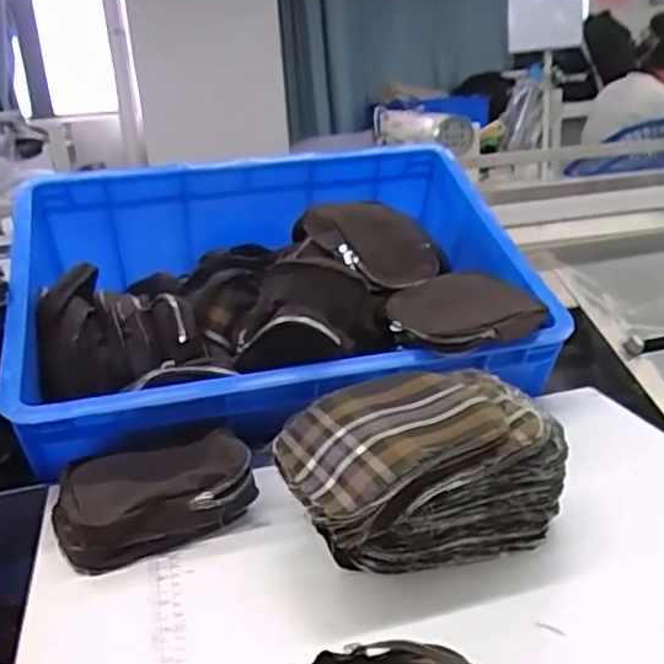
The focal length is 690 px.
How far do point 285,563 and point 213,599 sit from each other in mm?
55

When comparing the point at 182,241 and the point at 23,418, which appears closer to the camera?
the point at 23,418

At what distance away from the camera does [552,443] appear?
458 mm

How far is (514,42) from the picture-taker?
2108 millimetres

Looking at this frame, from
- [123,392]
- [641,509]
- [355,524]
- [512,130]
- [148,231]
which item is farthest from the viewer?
[512,130]

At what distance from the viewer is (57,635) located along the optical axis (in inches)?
16.79

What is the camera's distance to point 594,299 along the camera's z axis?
1.01m

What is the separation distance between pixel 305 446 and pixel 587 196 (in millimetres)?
861

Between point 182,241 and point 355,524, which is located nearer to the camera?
point 355,524

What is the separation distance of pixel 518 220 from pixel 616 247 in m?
0.18

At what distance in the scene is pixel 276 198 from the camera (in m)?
0.89

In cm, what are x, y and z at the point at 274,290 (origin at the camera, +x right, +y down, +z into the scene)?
(-5.7, -4.1, 69.0)

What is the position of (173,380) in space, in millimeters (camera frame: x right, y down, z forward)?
(-135, 41, 591)

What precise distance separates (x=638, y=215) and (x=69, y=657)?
44.20 inches

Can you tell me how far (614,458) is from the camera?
1.913 ft

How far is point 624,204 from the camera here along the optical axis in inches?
46.59

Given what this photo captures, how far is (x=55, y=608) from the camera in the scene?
45.0 centimetres

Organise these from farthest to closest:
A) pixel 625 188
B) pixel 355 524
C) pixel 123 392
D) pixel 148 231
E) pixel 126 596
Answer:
pixel 625 188 → pixel 148 231 → pixel 123 392 → pixel 126 596 → pixel 355 524

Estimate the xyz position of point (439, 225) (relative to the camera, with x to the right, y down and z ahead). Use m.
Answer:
(0.146, -0.145, 0.938)

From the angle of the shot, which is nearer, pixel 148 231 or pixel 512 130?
pixel 148 231

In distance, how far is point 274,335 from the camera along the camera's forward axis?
609 millimetres

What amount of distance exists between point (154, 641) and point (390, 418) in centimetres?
20.1

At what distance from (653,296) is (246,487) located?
0.73 m
